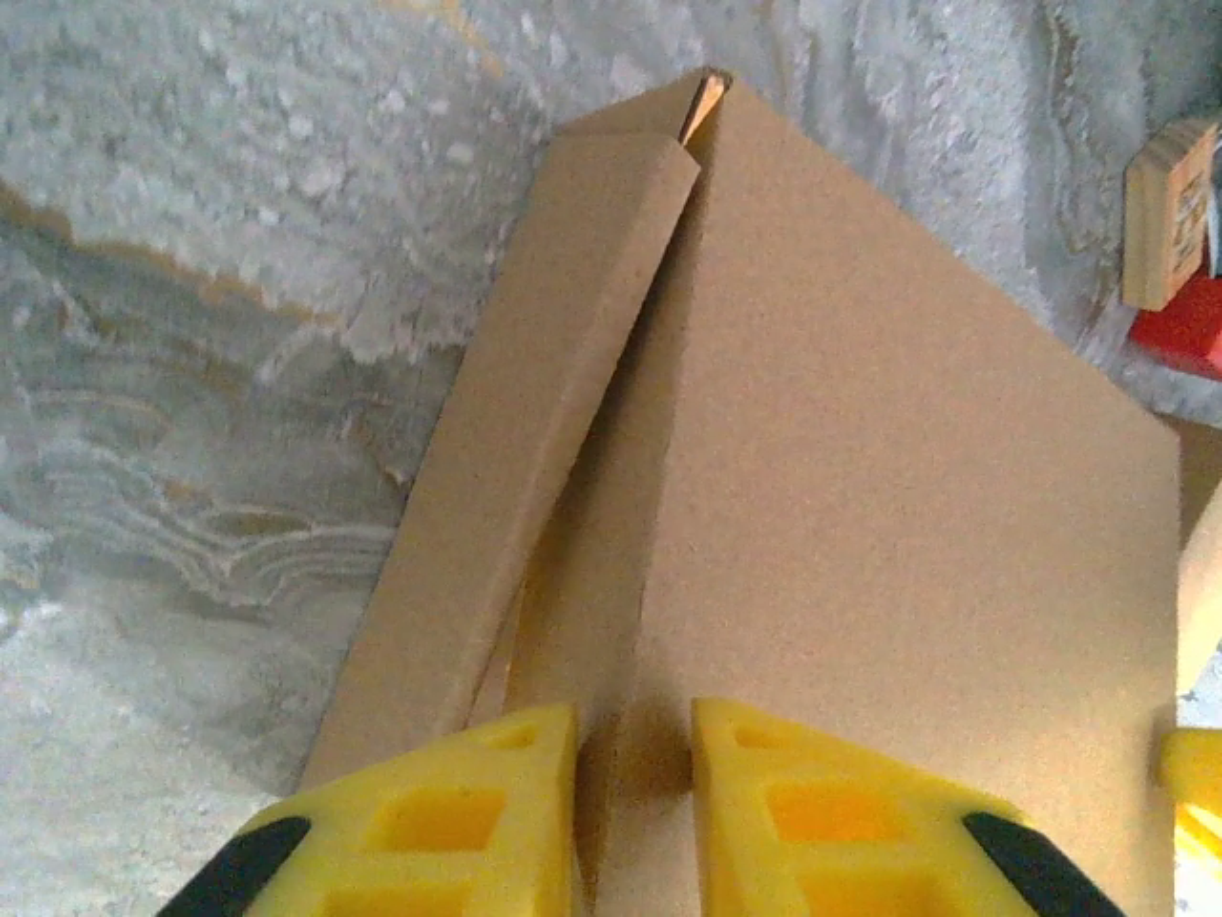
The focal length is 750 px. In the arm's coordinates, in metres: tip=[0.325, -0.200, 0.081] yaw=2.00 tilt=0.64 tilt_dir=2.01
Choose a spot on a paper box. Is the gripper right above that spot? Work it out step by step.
Paper box: at (860, 480)
Where the gripper would land: (630, 741)
Error right in the picture ≈ 0.051 m
Error up in the picture ≈ 0.017 m
Picture right, in the arm's axes = (cos(yaw), sin(yaw)) = (cos(2.00), sin(2.00)) = (-0.416, 0.909)
Picture up, in the arm's axes = (-sin(yaw), cos(yaw)) = (-0.909, -0.416)
Move = error right × picture right + error up × picture up = 0.051 × (-0.416, 0.909) + 0.017 × (-0.909, -0.416) = (-0.037, 0.039) m
Goal = tip + move = (0.325, -0.200) + (-0.037, 0.039) = (0.288, -0.161) m
Distance to move = √((-0.037)² + 0.039²) = 0.054 m
Lined up (within 0.02 m)? 0.054 ≥ 0.02, so no
